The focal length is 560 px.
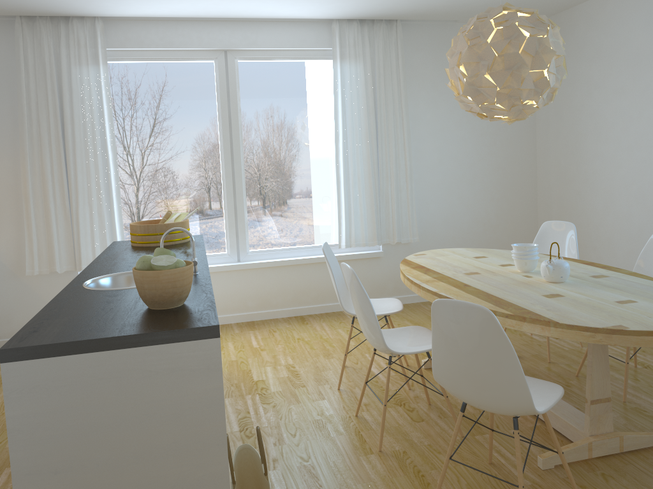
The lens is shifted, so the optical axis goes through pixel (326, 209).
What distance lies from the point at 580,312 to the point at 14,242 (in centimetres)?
432

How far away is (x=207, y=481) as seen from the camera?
5.64ft

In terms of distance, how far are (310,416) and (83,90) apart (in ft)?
10.6

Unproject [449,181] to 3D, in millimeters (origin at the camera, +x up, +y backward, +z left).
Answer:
(274, -5555, -1208)

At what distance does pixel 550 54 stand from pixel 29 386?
8.64 ft

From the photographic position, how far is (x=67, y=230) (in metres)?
4.70

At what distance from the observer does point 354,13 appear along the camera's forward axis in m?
4.91

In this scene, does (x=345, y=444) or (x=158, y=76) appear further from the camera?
(x=158, y=76)

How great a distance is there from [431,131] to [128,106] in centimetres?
280

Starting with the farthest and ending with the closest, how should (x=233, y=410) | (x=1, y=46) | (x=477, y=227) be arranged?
(x=477, y=227) > (x=1, y=46) > (x=233, y=410)

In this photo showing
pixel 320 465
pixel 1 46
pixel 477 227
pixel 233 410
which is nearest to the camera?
pixel 320 465

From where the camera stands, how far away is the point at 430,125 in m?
5.47

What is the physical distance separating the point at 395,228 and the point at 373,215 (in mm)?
254

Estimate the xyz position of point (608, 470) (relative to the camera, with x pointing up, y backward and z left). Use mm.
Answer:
(-1159, -2494, -1247)

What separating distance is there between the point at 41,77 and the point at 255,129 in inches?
70.8

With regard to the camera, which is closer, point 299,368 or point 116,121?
point 299,368

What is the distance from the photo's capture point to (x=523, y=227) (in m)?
5.78

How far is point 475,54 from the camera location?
2.90 metres

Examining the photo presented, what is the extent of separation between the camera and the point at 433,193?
552 cm

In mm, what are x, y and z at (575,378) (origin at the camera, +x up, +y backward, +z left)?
(-1059, -3518, -1552)

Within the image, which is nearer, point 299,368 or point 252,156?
point 299,368

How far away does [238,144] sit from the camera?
511cm

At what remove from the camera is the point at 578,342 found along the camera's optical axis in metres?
4.17
